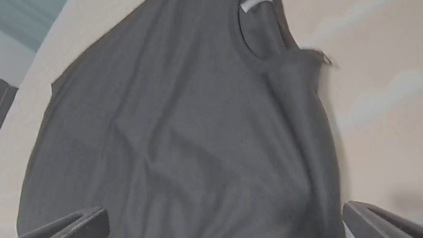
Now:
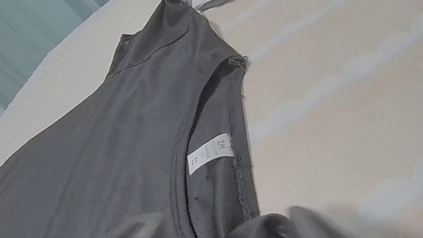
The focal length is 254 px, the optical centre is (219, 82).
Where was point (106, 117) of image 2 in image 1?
[167, 8]
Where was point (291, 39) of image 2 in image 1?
out of view
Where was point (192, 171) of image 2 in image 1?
[244, 17]
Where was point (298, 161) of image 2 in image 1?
[311, 0]
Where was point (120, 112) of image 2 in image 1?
[179, 2]
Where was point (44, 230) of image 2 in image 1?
[124, 91]
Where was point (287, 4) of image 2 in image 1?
out of view
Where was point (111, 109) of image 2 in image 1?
[170, 2]
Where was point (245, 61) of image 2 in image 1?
out of view
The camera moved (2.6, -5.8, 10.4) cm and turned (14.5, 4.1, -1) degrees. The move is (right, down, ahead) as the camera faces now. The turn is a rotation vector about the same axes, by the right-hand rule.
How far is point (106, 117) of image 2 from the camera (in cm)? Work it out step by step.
Match in image 1: (167, 8)
Lens distortion: too large to triangulate
Depth by eye ~ 28.1 cm
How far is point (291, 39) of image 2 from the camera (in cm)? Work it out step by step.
Match in image 1: out of view, so can't triangulate
Depth by eye ~ 20.5 cm
